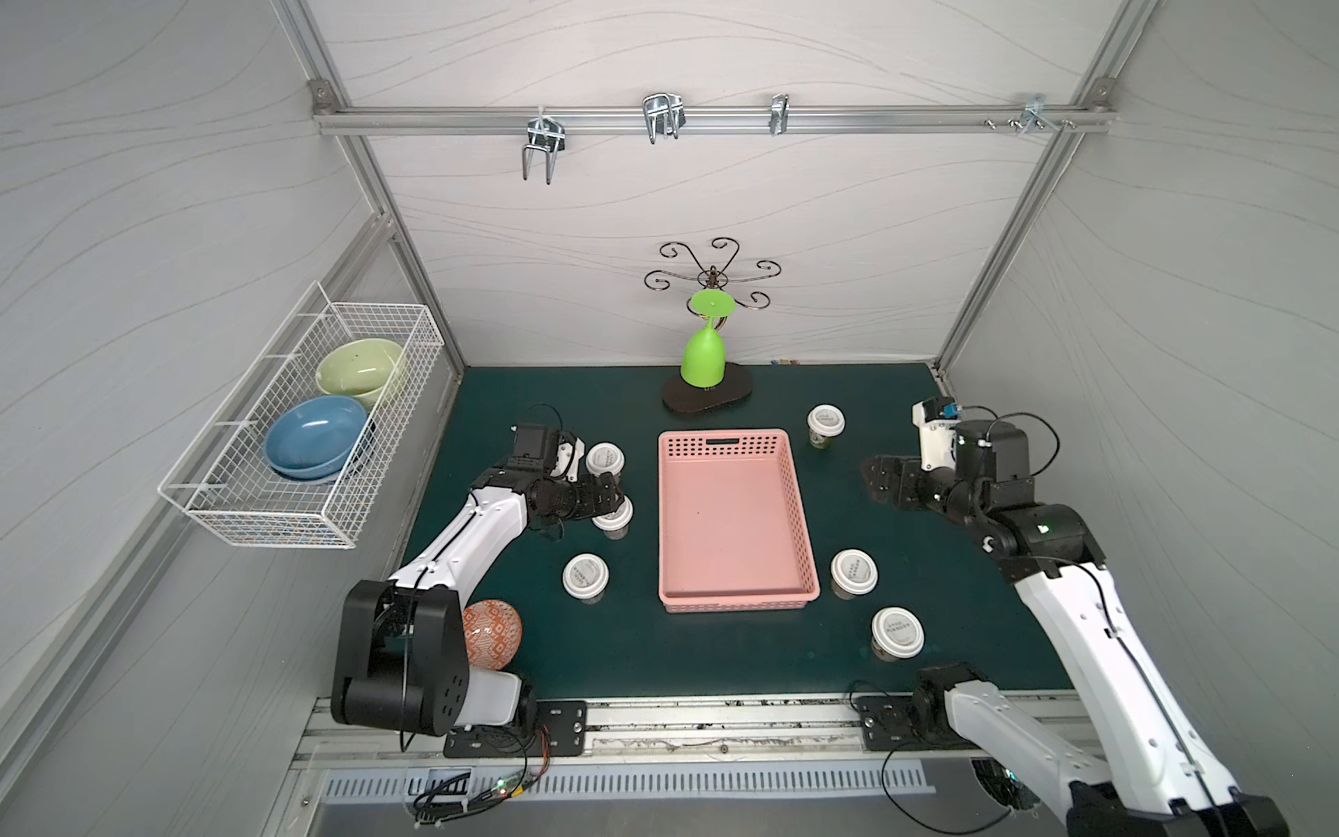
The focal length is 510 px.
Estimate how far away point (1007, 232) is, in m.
1.001
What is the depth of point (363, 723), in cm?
43.2
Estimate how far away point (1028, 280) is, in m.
0.995
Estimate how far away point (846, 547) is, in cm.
85.4
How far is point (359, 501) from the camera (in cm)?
62.1
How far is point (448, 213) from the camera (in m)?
0.971
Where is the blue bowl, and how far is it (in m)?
(313, 439), 0.664 m
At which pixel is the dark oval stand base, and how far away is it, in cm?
(680, 397), 117.0 cm
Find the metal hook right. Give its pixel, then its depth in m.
(1033, 111), 0.782 m
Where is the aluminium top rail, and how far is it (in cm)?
(327, 118), 78.6 cm
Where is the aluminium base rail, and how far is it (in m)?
(614, 727), 0.763 m
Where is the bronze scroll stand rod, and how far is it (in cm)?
(718, 282), 93.9 cm
